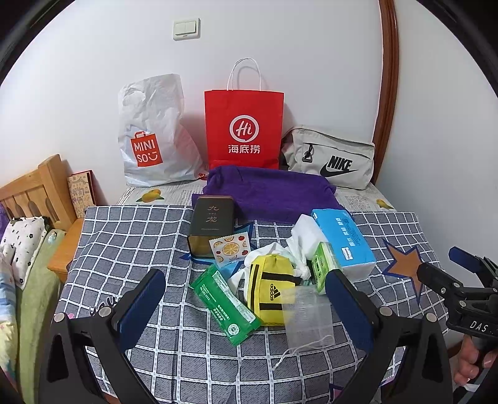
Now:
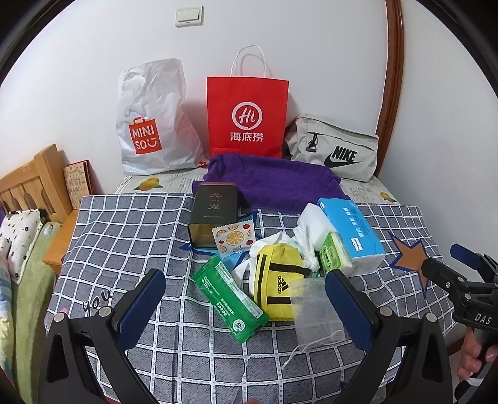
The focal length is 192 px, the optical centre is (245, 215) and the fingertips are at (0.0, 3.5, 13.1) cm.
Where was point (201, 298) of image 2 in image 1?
[199, 304]
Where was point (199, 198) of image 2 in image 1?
[198, 211]
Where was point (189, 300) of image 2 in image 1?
[188, 306]
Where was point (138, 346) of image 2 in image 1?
[141, 348]
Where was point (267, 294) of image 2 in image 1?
[260, 301]
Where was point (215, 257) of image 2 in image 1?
[212, 266]
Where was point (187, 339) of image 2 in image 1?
[185, 342]
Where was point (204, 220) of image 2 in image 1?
[202, 232]
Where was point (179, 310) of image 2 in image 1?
[179, 315]
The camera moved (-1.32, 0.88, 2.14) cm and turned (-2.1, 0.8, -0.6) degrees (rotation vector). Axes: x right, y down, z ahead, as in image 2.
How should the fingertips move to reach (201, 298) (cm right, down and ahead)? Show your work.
Match in image 1: (199, 304)
Lens distortion: too large to triangulate
Depth ≈ 25.4 cm
Right of the camera ≈ -6.4 cm
Down from the camera ≈ 12.0 cm
From the fingertips = (right, down, depth) - fingertips = (-6.4, 12.0, 25.4) - (0.0, 3.5, 13.1) = (-6.4, 8.5, 12.3) cm
Would the fingertips close on that exact spot? no
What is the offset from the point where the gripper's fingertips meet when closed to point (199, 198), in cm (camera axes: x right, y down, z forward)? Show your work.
Match in image 1: (198, 211)
Lens distortion: small
Corrected for the turn = (198, 211) rotated by (2.1, -0.8, 0.6) degrees = (195, 203)
Parallax in y = 203 - 198 = 5 px, too small to triangulate
Depth ≈ 33.6 cm
Right of the camera ≈ -8.2 cm
Down from the camera ≈ -3.1 cm
From the fingertips = (right, down, depth) - fingertips = (-8.2, -3.1, 33.6) - (0.0, 3.5, 13.1) = (-8.2, -6.6, 20.5) cm
Would the fingertips close on that exact spot? no
